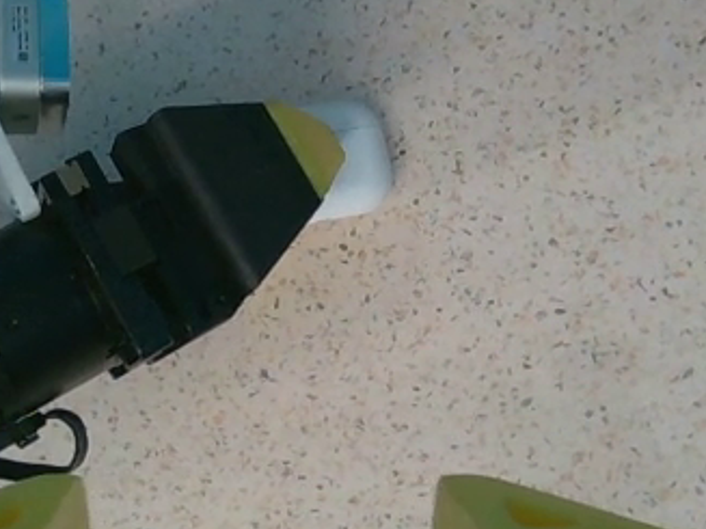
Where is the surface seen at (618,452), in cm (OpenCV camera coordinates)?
(8.8, 6.3, 30.3)

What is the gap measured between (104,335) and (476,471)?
0.150 metres

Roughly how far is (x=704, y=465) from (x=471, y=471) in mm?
75

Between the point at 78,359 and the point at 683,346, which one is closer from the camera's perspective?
the point at 78,359

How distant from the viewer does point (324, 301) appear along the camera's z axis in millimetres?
334

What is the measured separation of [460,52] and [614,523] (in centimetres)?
27.0

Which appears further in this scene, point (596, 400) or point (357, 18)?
point (357, 18)

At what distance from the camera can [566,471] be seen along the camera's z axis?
0.306 meters

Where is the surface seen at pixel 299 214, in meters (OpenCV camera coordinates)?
(-0.016, -0.015, 0.251)

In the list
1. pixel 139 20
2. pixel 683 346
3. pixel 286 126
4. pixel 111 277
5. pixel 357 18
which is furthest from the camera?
pixel 139 20

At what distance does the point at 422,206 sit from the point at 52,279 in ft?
0.501

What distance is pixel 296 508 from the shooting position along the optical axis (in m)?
0.329

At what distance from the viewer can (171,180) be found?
0.236m

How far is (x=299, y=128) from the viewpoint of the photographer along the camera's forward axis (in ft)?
0.871

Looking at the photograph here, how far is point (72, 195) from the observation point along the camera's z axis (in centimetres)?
23.2

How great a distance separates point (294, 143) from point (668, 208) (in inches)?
5.33

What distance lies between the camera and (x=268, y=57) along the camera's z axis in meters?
0.351

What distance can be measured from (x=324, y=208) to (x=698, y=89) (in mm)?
138

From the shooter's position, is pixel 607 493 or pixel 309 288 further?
pixel 309 288

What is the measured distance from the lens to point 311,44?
0.346 m

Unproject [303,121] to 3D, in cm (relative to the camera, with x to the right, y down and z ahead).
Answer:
(-1.6, -4.6, 26.9)

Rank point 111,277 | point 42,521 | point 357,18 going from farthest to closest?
point 357,18
point 111,277
point 42,521

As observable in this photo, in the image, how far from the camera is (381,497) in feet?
1.054
